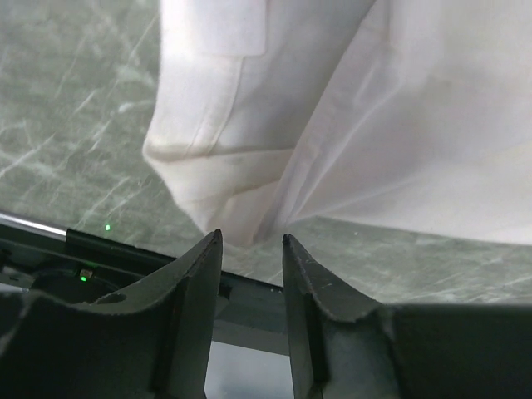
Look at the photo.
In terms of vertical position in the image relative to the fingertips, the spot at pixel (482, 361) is further down.
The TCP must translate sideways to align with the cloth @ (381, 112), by 5.3 cm right.
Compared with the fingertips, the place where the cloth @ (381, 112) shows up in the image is higher.
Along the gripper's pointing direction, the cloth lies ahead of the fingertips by 3.0 cm.
